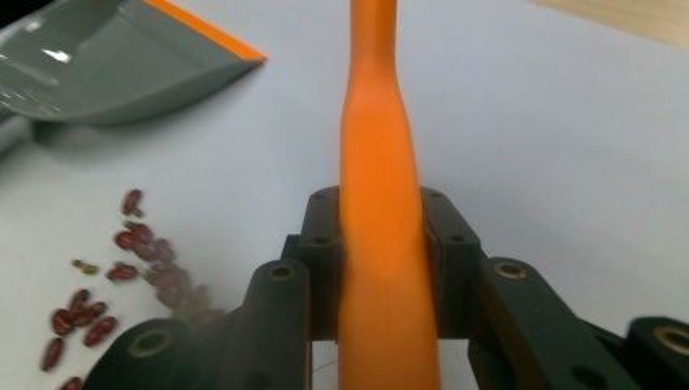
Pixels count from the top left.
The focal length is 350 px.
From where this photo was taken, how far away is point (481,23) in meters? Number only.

0.253

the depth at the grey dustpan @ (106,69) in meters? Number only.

0.284

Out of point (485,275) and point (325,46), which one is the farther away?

point (325,46)

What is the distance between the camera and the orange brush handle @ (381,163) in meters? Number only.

0.077

